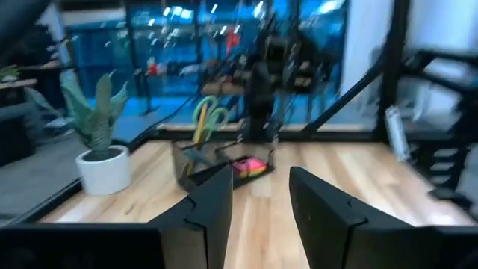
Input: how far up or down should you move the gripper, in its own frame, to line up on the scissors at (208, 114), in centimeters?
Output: Down 7.6cm
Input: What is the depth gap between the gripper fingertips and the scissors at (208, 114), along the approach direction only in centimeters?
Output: 40.3cm
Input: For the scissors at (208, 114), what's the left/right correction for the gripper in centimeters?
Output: Left 8.1cm
